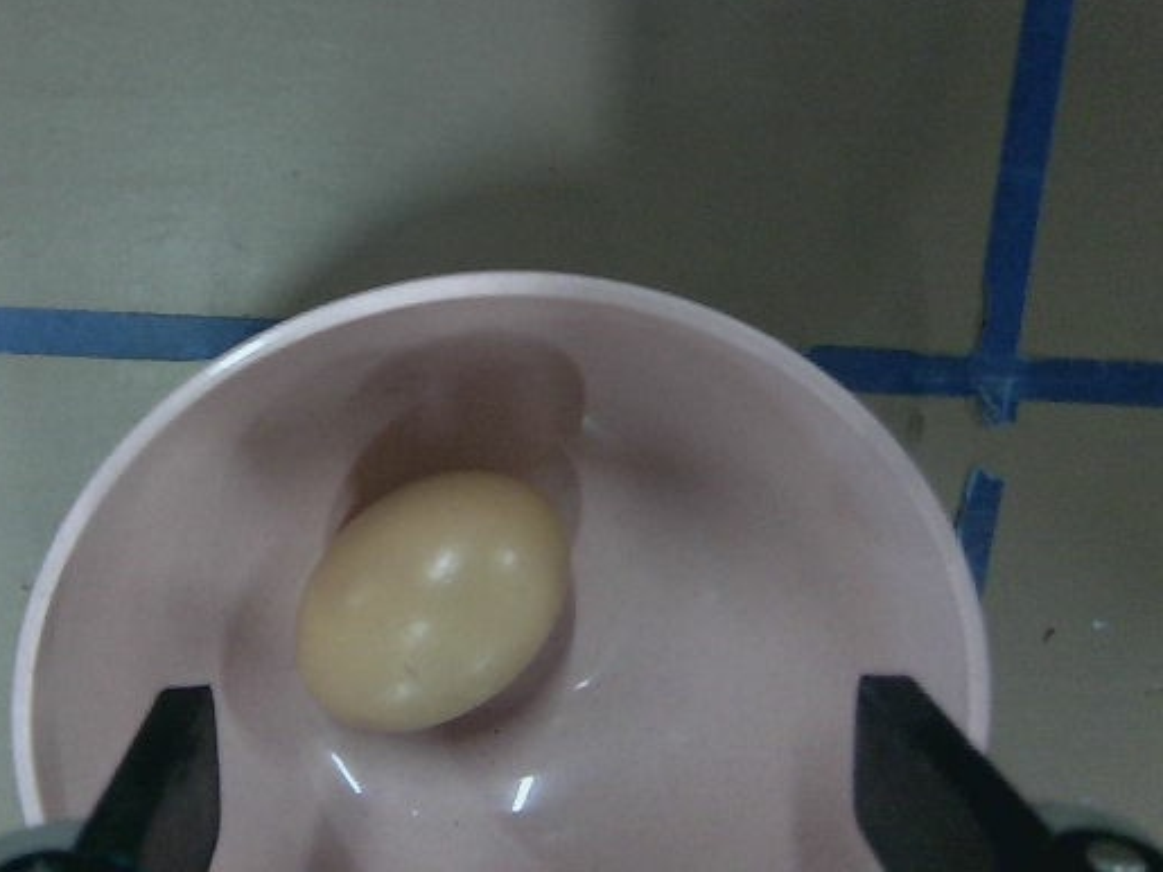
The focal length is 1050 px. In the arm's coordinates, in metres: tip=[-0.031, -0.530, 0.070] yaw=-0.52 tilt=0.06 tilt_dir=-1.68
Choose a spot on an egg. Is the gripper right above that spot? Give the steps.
Egg: at (432, 599)
Going straight down, the gripper lands at: (511, 620)
Error right in the picture ≈ -0.015 m
Error up in the picture ≈ 0.005 m
Picture right, in the arm's axes = (cos(yaw), sin(yaw)) = (cos(-0.52), sin(-0.52)) = (0.868, -0.497)
Picture up, in the arm's axes = (-sin(yaw), cos(yaw)) = (0.497, 0.868)
Move = error right × picture right + error up × picture up = -0.015 × (0.868, -0.497) + 0.005 × (0.497, 0.868) = (-0.011, 0.012) m
Goal = tip + move = (-0.031, -0.530) + (-0.011, 0.012) = (-0.042, -0.518) m
Distance to move = √((-0.011)² + 0.012²) = 0.016 m
Lined up (within 0.02 m)? 0.016 < 0.02, so yes
